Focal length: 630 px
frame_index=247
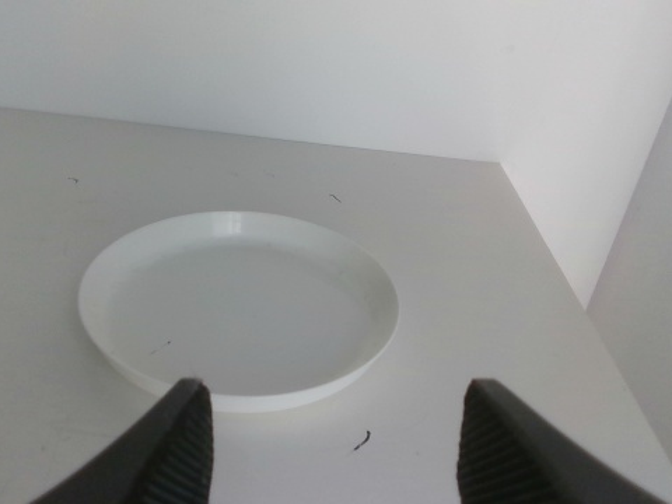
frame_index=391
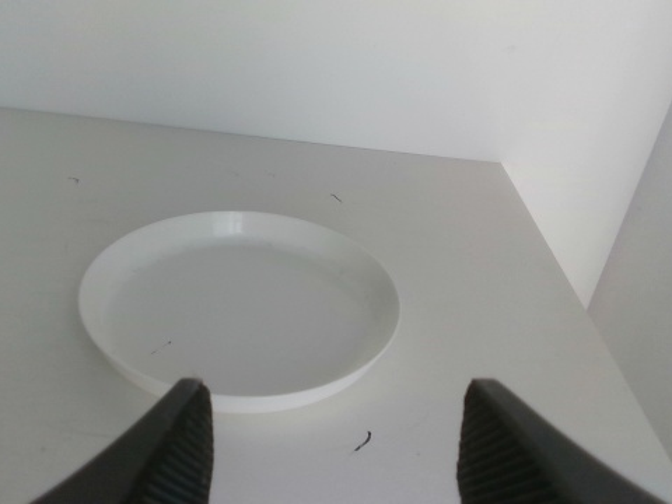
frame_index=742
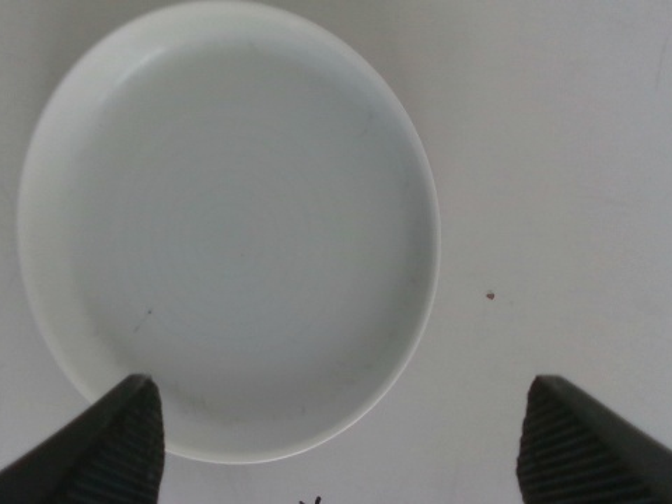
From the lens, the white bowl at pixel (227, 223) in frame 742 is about 11.1 inches away.
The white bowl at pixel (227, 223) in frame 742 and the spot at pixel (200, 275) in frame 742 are 1.0 inches apart.
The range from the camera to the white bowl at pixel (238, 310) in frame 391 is 15.1 inches.
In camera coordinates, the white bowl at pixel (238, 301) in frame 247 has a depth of 15.4 inches.
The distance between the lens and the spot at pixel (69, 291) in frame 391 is 15.0 inches.
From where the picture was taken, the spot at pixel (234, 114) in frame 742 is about 10.8 inches away.
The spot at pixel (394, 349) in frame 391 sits 14.7 inches from the camera.
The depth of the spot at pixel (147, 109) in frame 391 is 24.3 inches.
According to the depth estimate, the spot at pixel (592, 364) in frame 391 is 15.1 inches from the camera.
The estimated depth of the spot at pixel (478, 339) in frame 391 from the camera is 15.4 inches.
